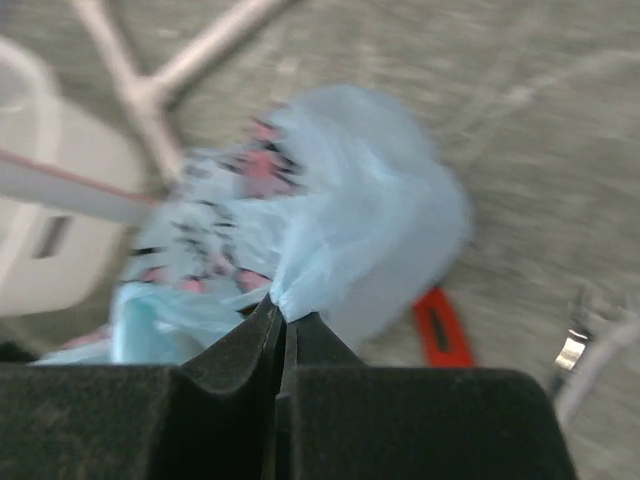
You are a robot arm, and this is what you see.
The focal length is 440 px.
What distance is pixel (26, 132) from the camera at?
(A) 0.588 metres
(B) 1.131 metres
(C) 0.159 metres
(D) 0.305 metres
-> (A)
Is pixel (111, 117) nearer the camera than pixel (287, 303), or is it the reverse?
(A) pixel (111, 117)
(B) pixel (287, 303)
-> (B)
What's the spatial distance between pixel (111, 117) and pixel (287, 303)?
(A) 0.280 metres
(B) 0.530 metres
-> (B)
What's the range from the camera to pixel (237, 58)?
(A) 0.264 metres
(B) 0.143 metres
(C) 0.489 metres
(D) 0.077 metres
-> (C)
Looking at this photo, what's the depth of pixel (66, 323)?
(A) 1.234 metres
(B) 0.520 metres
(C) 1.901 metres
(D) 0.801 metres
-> (B)
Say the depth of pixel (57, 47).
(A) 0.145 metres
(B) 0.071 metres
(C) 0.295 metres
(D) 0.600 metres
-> (D)
